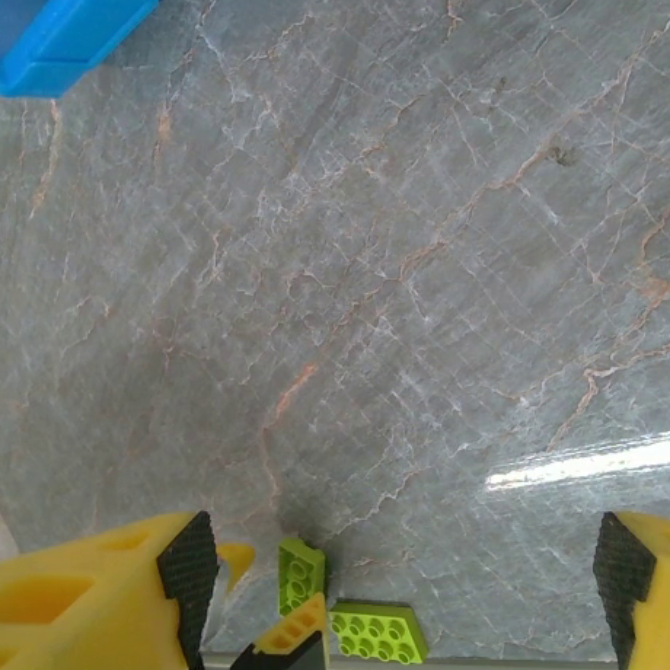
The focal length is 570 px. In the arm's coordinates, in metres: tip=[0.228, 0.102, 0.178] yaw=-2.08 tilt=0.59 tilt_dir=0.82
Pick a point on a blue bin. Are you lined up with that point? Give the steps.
Blue bin: pixel (48, 29)
Where the gripper would land: (631, 300)
Error right in the picture ≈ -0.272 m
Error up in the picture ≈ 0.115 m
Picture right, in the arm's axes = (cos(yaw), sin(yaw)) = (cos(-2.08), sin(-2.08)) = (-0.487, -0.873)
Picture up, in the arm's axes = (-sin(yaw), cos(yaw)) = (0.873, -0.487)
Move = error right · picture right + error up · picture up = -0.272 · (-0.487, -0.873) + 0.115 · (0.873, -0.487) = (0.233, 0.181) m
Goal = tip + move = (0.228, 0.102) + (0.233, 0.181) = (0.461, 0.283) m
Length of the move = √(0.233² + 0.181²) = 0.295 m
Lined up (within 0.02 m)? 0.295 ≥ 0.02, so no
